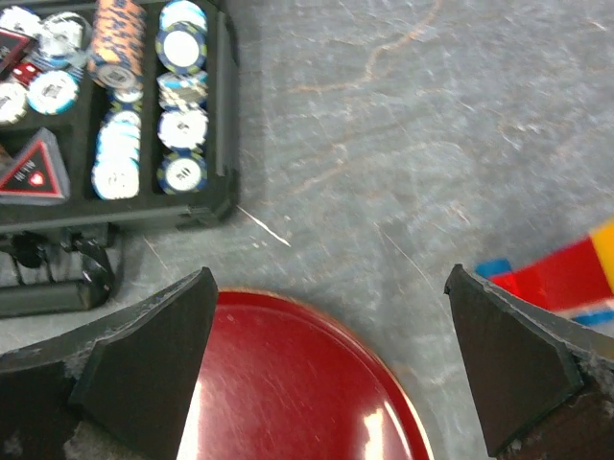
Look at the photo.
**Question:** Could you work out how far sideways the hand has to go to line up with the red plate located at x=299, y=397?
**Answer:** 25 mm left

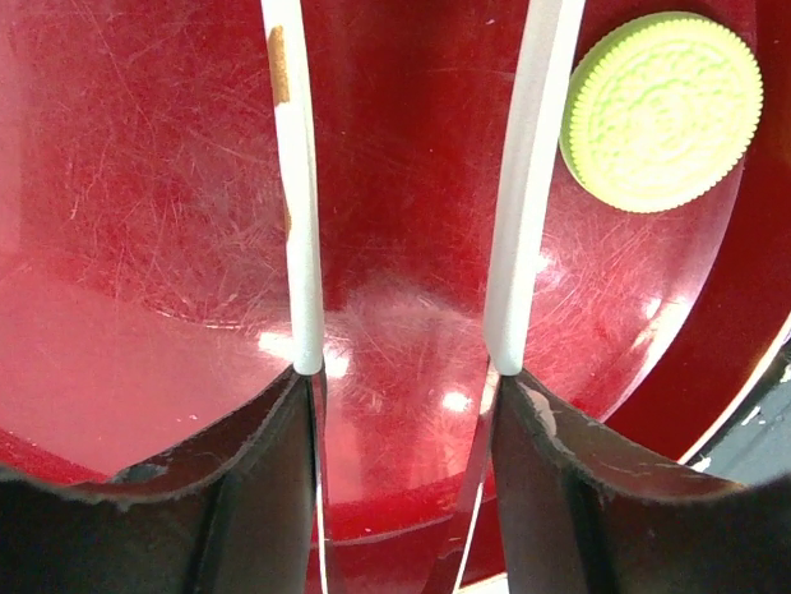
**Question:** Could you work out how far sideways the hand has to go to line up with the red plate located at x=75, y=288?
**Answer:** 94 mm left

